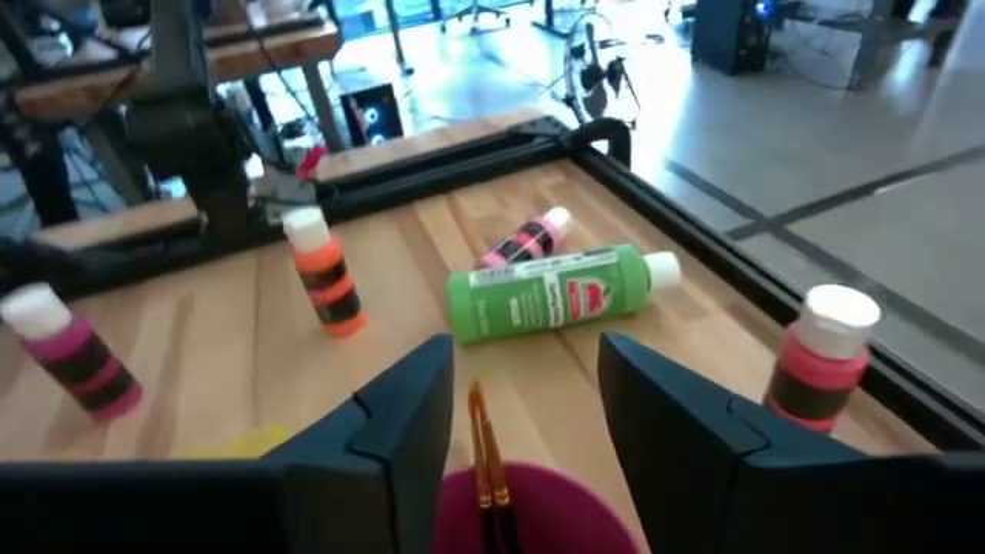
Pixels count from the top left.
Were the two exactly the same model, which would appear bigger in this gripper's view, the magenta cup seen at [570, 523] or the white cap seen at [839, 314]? the magenta cup
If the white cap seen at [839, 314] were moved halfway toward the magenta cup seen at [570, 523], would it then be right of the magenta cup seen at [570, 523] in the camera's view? yes
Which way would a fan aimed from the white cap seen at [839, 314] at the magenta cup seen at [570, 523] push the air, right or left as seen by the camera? left
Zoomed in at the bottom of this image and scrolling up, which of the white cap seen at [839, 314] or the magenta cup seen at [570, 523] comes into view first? the magenta cup
